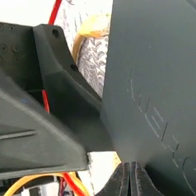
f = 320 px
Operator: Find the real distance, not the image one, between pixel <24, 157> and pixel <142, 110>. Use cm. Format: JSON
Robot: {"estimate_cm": 8.8}
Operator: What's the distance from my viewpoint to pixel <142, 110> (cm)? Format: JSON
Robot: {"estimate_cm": 13.2}
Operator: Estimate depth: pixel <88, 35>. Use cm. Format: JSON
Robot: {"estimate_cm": 24.9}
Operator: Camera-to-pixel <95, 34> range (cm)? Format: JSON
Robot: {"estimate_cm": 23.5}
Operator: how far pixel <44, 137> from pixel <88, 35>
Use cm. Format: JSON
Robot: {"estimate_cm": 10.0}
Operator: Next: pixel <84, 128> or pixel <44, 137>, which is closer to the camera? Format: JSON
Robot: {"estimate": "pixel <44, 137>"}
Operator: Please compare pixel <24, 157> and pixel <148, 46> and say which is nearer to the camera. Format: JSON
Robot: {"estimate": "pixel <148, 46>"}
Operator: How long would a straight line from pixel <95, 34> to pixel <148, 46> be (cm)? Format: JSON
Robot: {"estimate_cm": 12.1}
